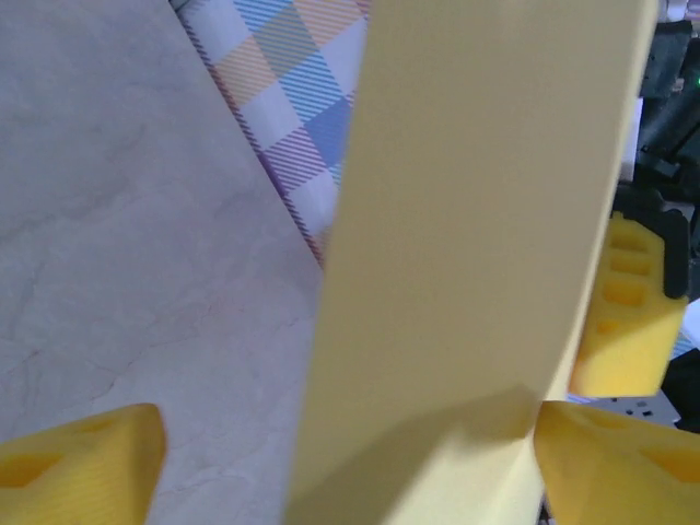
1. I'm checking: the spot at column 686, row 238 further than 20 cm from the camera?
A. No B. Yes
A
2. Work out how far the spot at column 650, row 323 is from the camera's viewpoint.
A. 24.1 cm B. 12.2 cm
B
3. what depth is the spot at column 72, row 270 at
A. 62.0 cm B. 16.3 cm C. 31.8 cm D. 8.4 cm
C
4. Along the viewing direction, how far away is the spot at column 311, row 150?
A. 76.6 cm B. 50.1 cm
A
